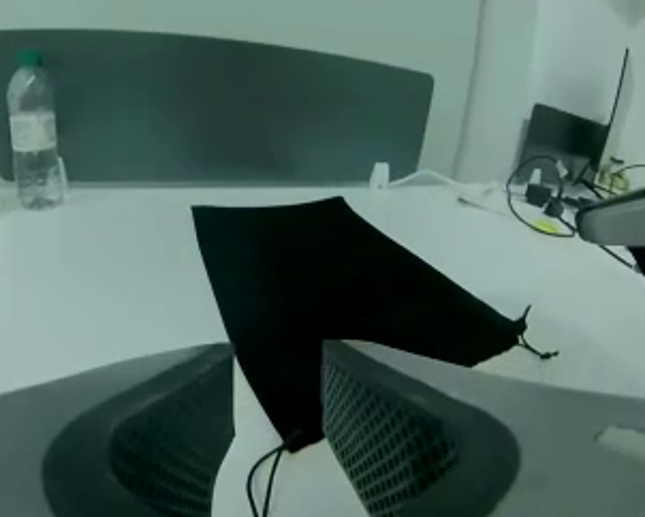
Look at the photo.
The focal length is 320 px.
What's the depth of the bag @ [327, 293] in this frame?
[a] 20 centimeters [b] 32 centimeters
b
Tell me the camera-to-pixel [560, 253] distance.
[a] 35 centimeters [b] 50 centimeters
b
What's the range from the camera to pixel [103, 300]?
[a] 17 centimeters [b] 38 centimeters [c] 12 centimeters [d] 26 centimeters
d
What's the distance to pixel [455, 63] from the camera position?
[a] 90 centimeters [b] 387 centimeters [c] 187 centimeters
a
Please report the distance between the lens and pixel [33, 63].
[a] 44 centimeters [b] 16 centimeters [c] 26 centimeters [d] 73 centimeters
c
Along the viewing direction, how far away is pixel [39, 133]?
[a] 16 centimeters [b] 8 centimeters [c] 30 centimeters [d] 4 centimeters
c
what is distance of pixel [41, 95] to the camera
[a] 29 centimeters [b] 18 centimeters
a
